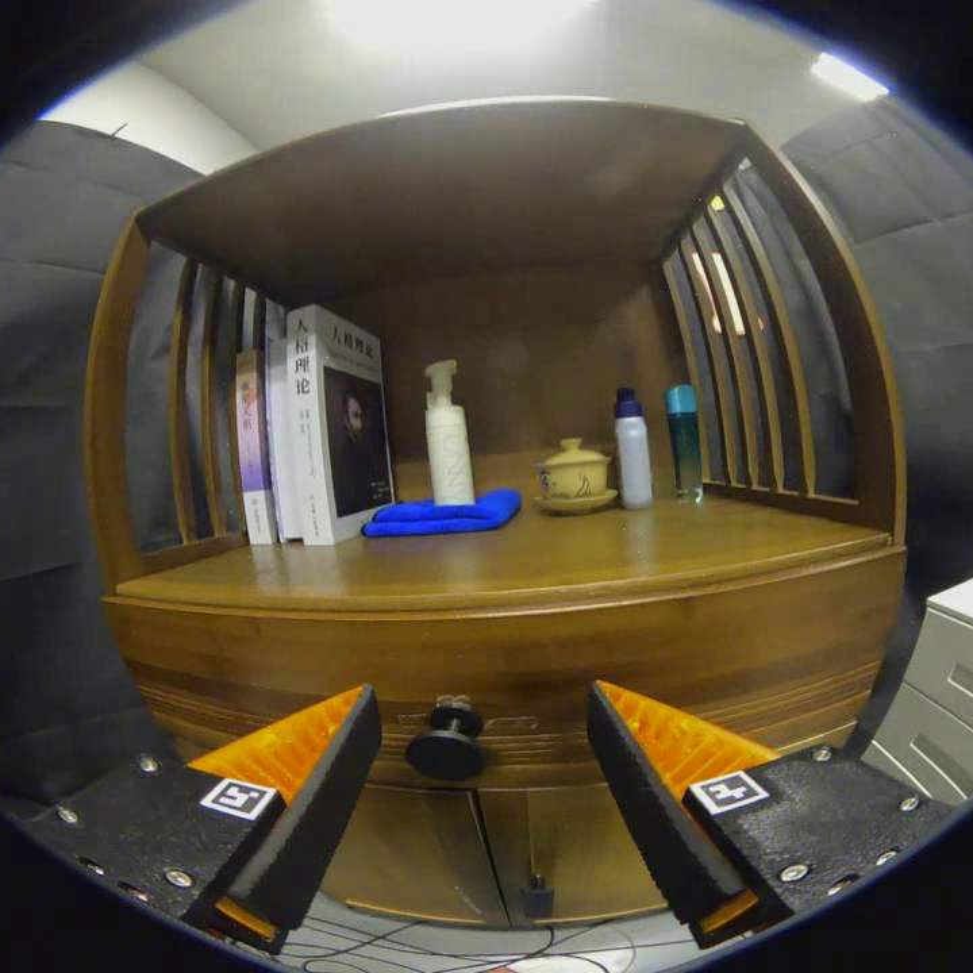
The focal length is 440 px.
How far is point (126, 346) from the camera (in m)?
0.263
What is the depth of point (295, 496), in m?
0.429
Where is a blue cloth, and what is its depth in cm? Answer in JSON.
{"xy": [419, 518], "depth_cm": 43.6}
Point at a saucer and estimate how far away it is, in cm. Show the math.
Position in the image: (564, 504)
Endpoints: (540, 506), (614, 499)
Span in pixels = √((614 - 540)² + (506 - 499)²) = 74 px
Physical span ≈ 7.7 cm
Distance = focal length · physical span / span in pixels = 440 · 7.7 / 74 = 45.8 cm
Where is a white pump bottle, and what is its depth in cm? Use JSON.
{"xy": [443, 420], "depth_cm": 47.5}
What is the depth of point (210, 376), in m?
0.395
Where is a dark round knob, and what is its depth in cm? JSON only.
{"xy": [443, 754], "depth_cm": 17.9}
